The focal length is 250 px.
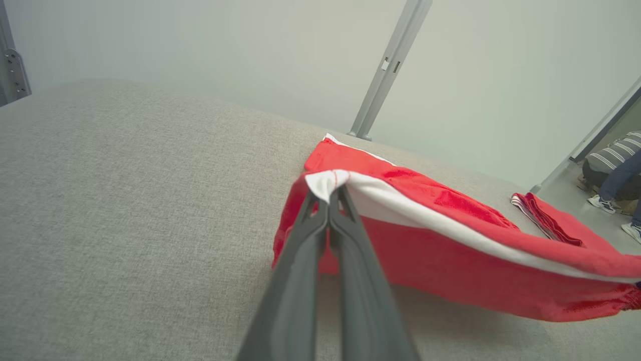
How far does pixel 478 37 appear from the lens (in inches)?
26.85

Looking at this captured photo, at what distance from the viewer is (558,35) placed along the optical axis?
0.702m

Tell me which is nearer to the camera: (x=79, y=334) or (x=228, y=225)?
(x=79, y=334)

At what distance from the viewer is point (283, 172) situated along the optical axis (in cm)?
30.2

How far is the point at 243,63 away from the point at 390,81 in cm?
42.3

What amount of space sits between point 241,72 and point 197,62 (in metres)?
0.110

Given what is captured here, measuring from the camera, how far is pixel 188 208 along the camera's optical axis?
21.7 centimetres

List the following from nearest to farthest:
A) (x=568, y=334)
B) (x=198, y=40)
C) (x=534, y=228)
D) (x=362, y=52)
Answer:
1. (x=568, y=334)
2. (x=534, y=228)
3. (x=198, y=40)
4. (x=362, y=52)

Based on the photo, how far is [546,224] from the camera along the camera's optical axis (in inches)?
16.18

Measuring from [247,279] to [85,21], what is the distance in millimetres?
739

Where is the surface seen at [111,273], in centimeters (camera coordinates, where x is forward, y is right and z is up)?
(15.9, -14.3, -6.8)

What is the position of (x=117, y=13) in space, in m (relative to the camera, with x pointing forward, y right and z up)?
(0.529, -0.470, 0.368)

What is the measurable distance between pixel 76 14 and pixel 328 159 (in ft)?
2.263

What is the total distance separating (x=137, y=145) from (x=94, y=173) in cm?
5.5

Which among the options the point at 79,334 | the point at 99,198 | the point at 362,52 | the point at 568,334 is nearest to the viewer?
the point at 79,334

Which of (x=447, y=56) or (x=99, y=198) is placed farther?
(x=447, y=56)

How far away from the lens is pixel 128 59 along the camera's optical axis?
58.9 centimetres

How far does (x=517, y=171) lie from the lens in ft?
3.330

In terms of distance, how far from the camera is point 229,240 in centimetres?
20.7

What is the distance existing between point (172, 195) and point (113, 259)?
70 millimetres

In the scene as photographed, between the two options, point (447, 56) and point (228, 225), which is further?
point (447, 56)

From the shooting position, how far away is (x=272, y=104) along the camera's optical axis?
2.353 feet

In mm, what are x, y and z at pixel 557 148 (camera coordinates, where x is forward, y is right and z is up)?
(966, 975, 104)
